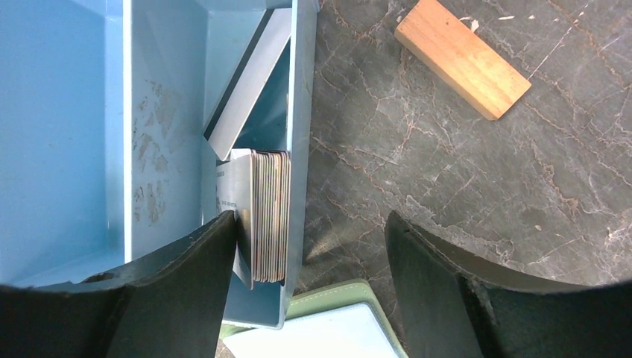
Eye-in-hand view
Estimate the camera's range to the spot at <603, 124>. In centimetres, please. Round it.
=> 18 centimetres
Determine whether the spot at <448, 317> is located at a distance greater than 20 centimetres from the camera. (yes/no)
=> no
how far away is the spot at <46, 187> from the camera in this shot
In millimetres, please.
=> 177 millimetres
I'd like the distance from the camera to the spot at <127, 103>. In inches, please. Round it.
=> 6 inches
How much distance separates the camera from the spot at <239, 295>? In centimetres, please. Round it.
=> 15 centimetres
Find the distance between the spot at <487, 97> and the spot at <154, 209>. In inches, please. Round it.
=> 7 inches
